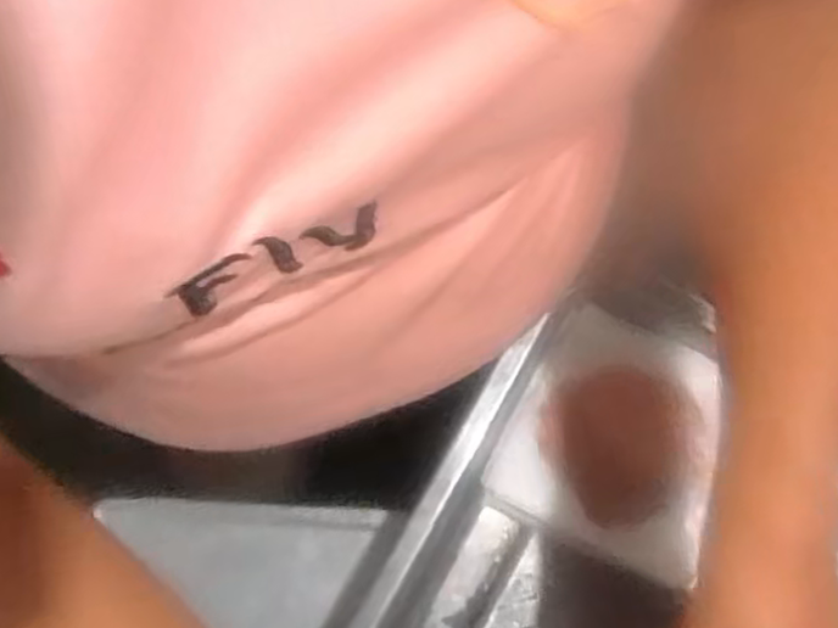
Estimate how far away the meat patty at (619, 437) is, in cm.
46.9
